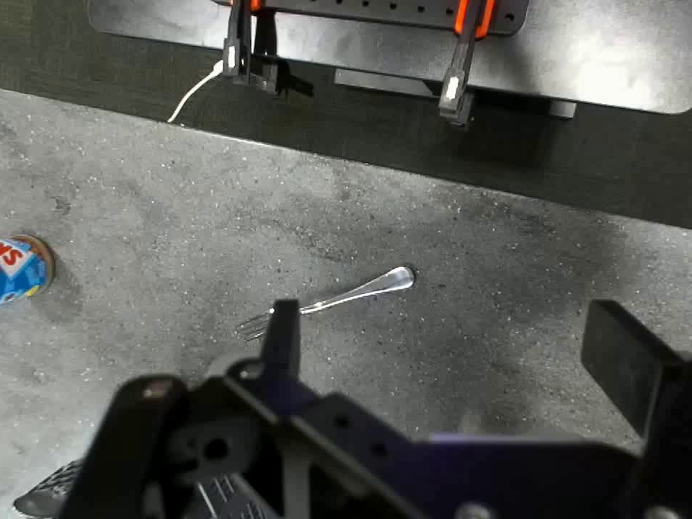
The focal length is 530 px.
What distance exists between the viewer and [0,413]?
2.232 feet

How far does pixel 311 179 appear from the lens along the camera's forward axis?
53.8 cm

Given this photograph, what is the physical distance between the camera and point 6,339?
2.162 feet

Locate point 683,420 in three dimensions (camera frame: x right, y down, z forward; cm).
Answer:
(5.9, 2.8, 9.2)

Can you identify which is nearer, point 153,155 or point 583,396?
point 583,396

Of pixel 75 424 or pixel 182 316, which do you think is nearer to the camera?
pixel 182 316

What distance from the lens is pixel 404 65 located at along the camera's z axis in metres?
0.515

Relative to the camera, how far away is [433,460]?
8.1cm

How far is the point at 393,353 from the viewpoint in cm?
55.5

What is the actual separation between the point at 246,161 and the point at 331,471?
1.627ft

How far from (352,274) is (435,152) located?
34.98 inches

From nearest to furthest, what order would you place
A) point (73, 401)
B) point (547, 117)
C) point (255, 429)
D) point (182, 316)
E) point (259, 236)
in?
point (255, 429)
point (259, 236)
point (182, 316)
point (73, 401)
point (547, 117)

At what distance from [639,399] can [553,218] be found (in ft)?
1.278

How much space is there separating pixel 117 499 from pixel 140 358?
0.593 metres

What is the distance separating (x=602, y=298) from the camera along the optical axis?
1.634 feet

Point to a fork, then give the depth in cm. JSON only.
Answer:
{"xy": [365, 290], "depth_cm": 54.2}

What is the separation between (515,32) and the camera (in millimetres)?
479

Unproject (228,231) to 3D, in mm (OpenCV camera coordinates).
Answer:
(-128, -31, 572)
